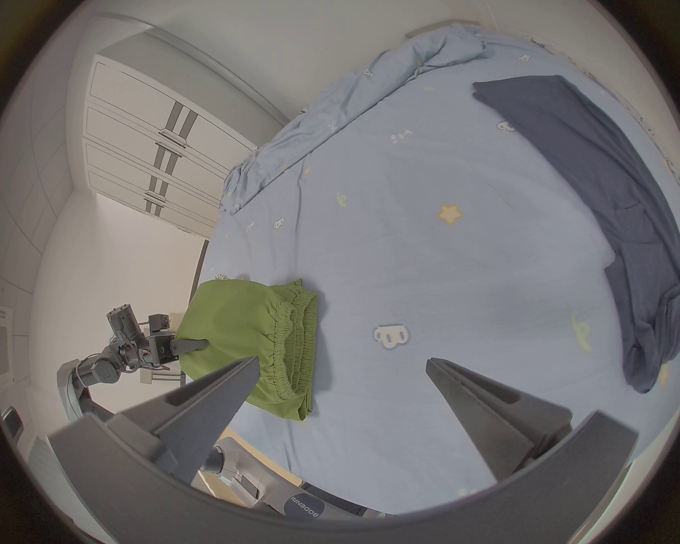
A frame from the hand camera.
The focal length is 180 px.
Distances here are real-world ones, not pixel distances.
Q1. What's the as-the-crow-flies distance from point (312, 177) to point (246, 377)? Use a full sentence.
A1. Point (246, 377) lies at a distance from point (312, 177) of about 54 centimetres.

Q2. Tell me if point (246, 377) is beyond 15 centimetres from the camera.
A2. No

Q3. Can you measure point (407, 333) to point (401, 170)? Use a full sentence.
A3. Measured in 3D, the distance from point (407, 333) to point (401, 170) is 29 centimetres.

Q4. distance between point (216, 169) and point (359, 111)? Use a full sentence.
A4. The distance separating point (216, 169) and point (359, 111) is roughly 128 centimetres.

Q5. Find the depth of point (407, 333). Use a full sentence.
A5. The depth of point (407, 333) is 23 centimetres.

Q6. What depth would a depth sensor at the camera report for point (312, 177)? Use a full sentence.
A6. Measured from the camera, point (312, 177) is 50 centimetres away.

